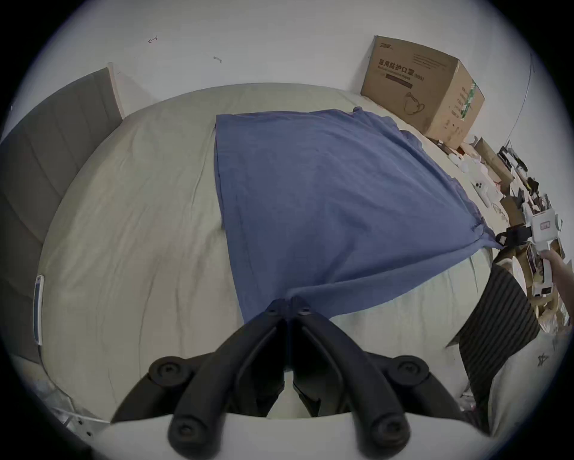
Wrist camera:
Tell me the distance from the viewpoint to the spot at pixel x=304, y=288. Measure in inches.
5.9
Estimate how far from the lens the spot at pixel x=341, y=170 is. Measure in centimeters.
25.8
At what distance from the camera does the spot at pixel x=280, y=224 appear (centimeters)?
19.2
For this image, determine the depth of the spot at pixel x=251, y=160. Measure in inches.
10.0
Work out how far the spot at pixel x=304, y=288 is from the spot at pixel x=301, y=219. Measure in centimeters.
8.2
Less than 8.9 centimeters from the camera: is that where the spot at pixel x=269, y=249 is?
no
